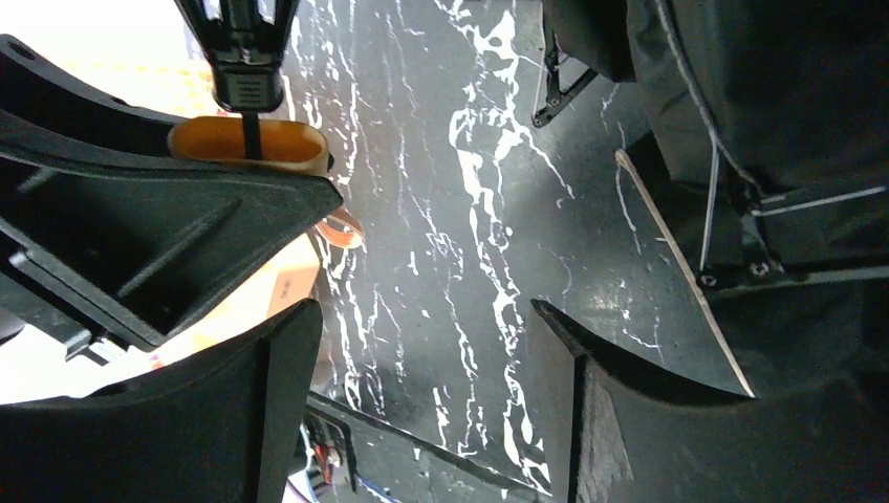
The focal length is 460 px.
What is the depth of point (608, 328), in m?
0.20
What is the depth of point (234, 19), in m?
0.14
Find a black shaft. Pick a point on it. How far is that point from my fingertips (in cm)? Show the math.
Where the fingertips would meet: pixel (421, 310), depth ≈ 14.9 cm
Black shaft: pixel (251, 119), depth ≈ 16.1 cm
Ahead = object depth − fingertip depth = 16.1 − 14.9 = 1.2 cm
Right of the fingertips ≈ -6.1 cm
Down from the fingertips ≈ -6.6 cm
Straight-line distance = √(ahead² + right² + down²) = √(1.2² + (-6.1)² + (-6.6)²) = 9.1 cm
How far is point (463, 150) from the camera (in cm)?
25.5
